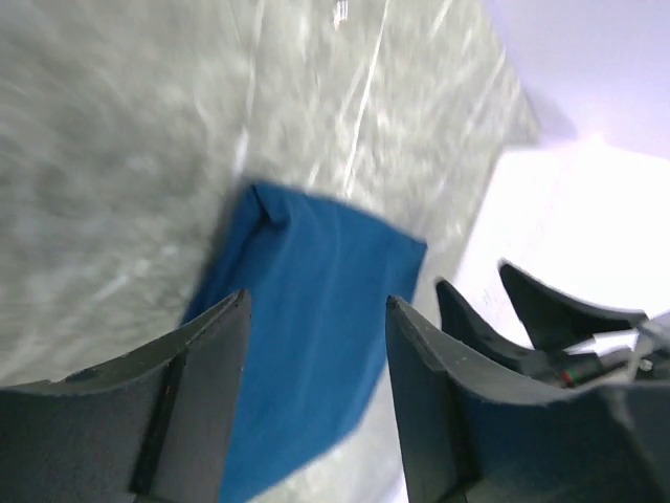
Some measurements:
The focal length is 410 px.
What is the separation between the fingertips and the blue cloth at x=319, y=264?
12.1 cm
